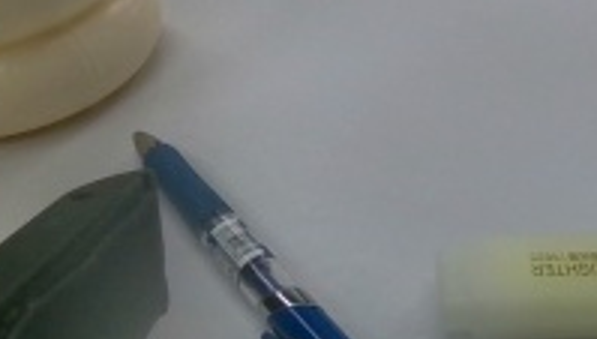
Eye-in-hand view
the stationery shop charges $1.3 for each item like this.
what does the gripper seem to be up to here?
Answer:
it looks like it's reaching toward or working around the blue pen on the white surface.
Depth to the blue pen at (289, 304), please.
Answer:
150 mm.
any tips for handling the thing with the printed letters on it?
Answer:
grip it gently around its pale yellow body so it doesn't roll away.
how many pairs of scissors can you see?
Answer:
none, there aren't any
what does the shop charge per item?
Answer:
$1.3
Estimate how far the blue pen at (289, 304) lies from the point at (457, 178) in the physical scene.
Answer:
64 mm.
